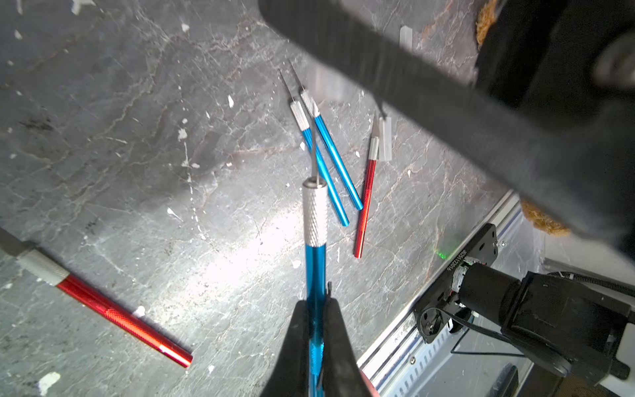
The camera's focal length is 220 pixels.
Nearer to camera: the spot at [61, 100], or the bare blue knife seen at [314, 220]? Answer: bare blue knife seen at [314, 220]
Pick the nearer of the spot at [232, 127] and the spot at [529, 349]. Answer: spot at [232, 127]
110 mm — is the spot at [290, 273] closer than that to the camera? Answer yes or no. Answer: no
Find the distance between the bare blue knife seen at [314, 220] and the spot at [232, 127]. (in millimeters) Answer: 110
